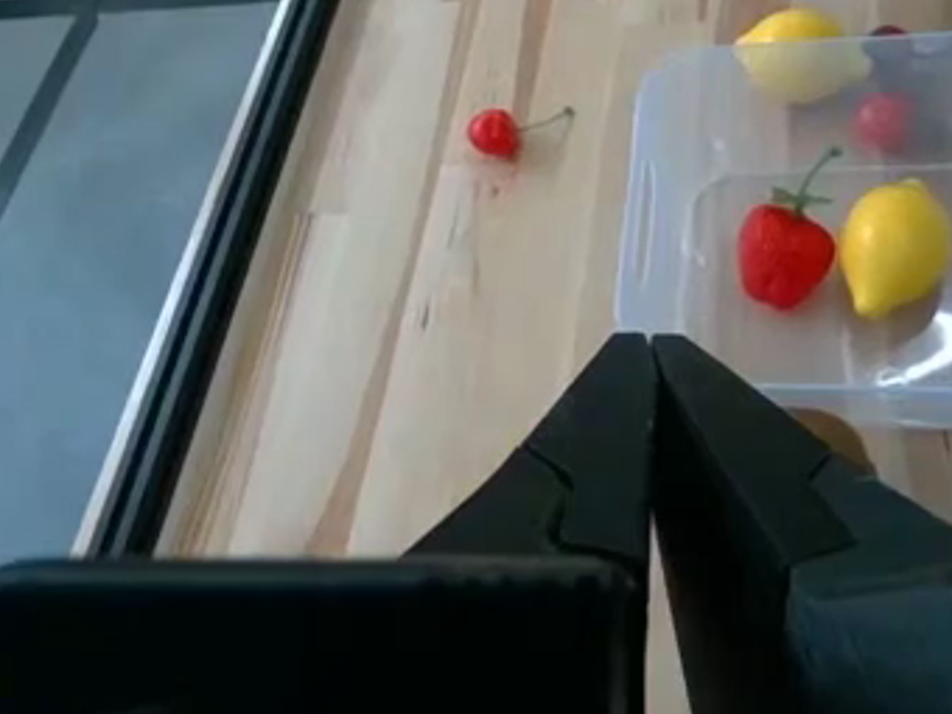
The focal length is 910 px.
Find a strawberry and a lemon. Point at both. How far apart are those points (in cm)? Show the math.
Strawberry: pixel (782, 253), depth ≈ 37.7 cm
Lemon: pixel (894, 245), depth ≈ 35.5 cm
Gap in the image plane ≈ 3.9 cm
Depth gap = 37.7 − 35.5 = 2.2 cm
Total distance = √(gap in the image plane² + depth gap²) = √(3.9² + 2.2²) = 4.5 cm
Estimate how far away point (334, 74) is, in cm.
52.3
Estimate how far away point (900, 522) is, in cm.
6.3
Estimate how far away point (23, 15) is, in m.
2.02
